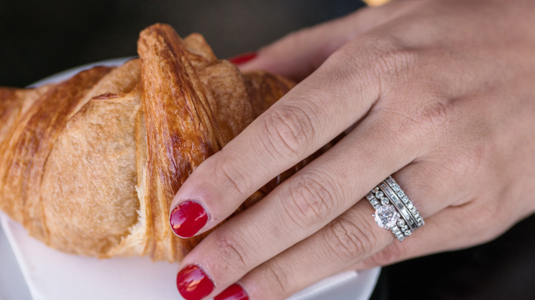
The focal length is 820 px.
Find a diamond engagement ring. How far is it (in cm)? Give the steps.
Pixel: (394, 209)
Edge pixels: (377, 186), (410, 233)
Apparent size = sqrt((410 - 377)**2 + (233 - 186)**2) = 57 px
Actual size ~ 2.0 cm
Depth = focal length * actual size / apparent size = 820 * 2.0 / 57 = 28.8 cm
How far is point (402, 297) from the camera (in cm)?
29.9
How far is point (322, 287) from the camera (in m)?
0.287
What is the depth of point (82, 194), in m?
0.279
